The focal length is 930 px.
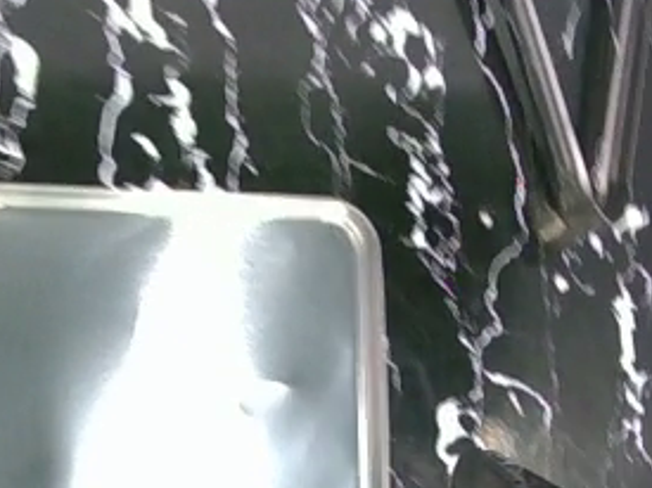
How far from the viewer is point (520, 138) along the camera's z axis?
0.478m

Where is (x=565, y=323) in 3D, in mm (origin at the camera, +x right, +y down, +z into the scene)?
(115, 40, 463)

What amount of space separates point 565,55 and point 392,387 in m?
0.198

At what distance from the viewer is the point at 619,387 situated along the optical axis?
46.5 cm

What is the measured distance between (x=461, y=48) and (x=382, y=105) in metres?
0.054

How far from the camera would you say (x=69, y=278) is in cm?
38.7

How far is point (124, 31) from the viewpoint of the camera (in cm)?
42.2

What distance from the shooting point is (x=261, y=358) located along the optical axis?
0.407 metres

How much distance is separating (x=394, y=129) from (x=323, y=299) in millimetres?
92

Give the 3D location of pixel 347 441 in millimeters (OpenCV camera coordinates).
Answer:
(9, 89, 411)

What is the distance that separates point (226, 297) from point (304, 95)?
105 millimetres

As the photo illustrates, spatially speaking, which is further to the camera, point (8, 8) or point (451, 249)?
point (451, 249)

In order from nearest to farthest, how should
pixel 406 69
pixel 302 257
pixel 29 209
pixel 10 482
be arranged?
pixel 10 482
pixel 29 209
pixel 302 257
pixel 406 69

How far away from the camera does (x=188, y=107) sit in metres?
0.424

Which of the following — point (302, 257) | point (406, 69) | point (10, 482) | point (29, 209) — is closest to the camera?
point (10, 482)

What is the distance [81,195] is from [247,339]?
0.096m

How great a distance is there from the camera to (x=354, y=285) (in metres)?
0.430

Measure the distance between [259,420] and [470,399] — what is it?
103mm

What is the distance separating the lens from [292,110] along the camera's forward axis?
0.441 meters

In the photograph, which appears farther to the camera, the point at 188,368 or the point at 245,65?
the point at 245,65

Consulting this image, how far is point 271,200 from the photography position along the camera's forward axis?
1.396 feet

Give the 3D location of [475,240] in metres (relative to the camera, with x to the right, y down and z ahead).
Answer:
(0.070, -0.001, 0.457)
